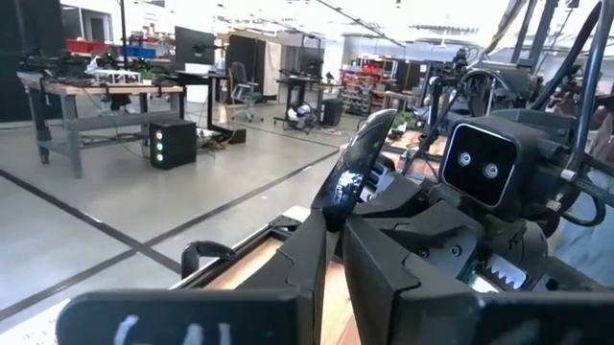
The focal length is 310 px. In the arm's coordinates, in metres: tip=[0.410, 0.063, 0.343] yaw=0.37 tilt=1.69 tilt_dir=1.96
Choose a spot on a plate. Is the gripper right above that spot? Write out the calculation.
Plate: at (357, 157)
Where the gripper would land: (337, 229)
Error right in the image ≈ 0.003 m
Error up in the image ≈ 0.001 m
Image right, in the arm's axes = (cos(yaw), sin(yaw)) = (cos(0.37), sin(0.37)) = (0.932, 0.362)
Image up, in the arm's axes = (-sin(yaw), cos(yaw)) = (-0.362, 0.932)
Move = error right · image right + error up · image up = 0.003 · (0.932, 0.362) + 0.001 · (-0.362, 0.932) = (0.002, 0.002) m
Target = tip + move = (0.410, 0.063) + (0.002, 0.002) = (0.412, 0.065) m
Length of the move = √(0.002² + 0.002²) = 0.003 m
Lined up (within 0.02 m)? 0.003 < 0.02, so yes
